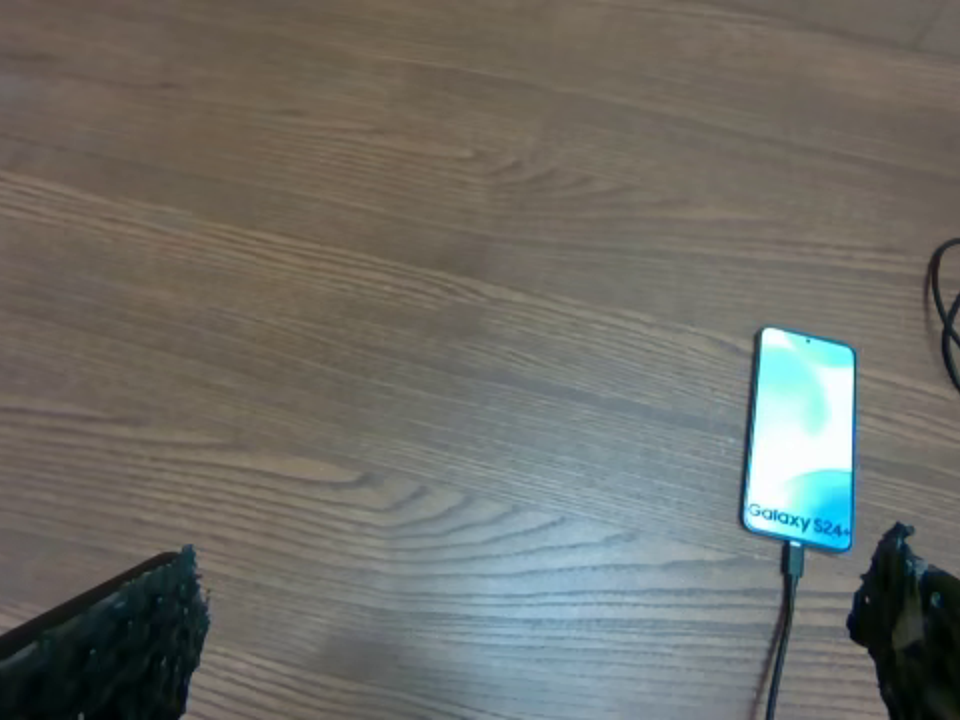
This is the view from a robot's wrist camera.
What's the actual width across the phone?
I'd estimate 7.7 centimetres.
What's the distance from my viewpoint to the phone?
Its depth is about 44.9 centimetres.
